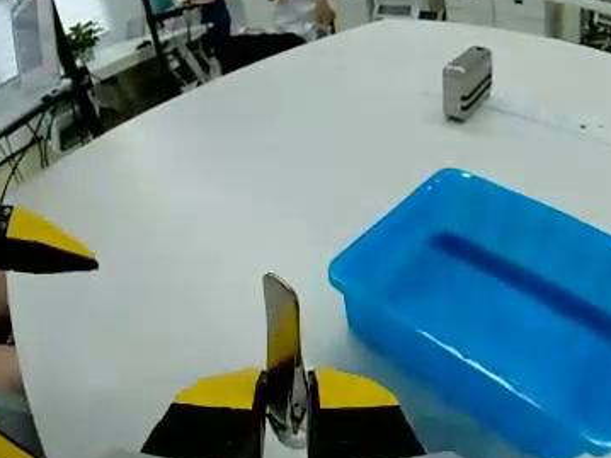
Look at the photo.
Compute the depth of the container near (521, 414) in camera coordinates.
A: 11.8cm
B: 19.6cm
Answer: A
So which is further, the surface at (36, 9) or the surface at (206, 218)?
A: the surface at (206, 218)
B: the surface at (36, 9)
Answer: B
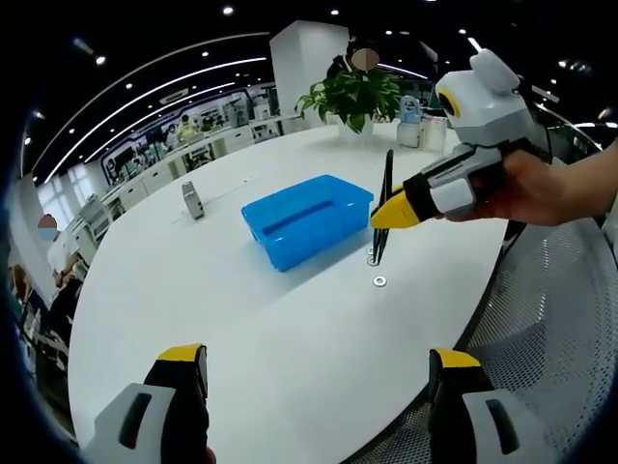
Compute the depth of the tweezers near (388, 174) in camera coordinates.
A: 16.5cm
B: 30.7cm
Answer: A
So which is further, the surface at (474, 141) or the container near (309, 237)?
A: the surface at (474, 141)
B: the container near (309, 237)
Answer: B
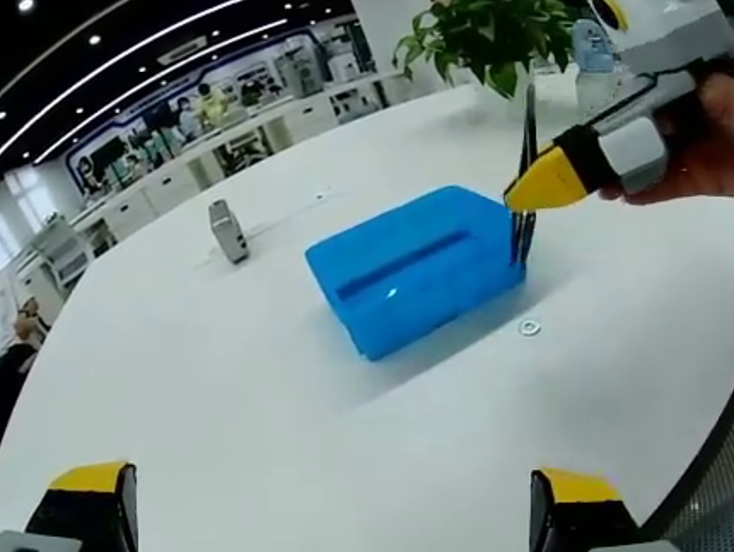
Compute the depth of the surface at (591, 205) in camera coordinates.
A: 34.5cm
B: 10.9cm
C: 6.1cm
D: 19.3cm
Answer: A
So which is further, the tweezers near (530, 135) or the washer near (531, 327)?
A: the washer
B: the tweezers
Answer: A
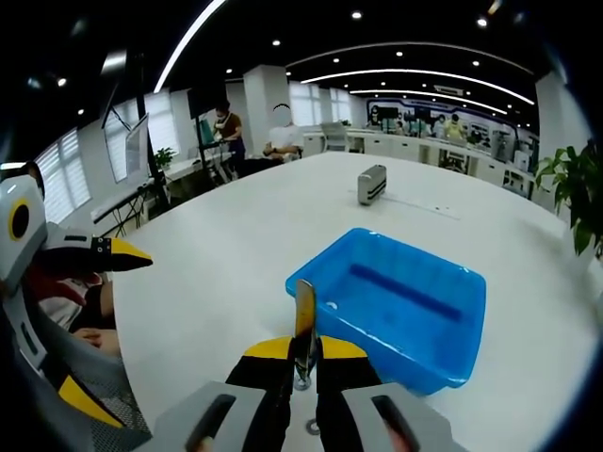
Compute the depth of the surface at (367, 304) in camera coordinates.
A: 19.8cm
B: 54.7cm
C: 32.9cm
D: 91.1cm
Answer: A
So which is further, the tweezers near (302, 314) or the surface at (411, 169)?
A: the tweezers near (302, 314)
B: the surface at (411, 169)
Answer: B
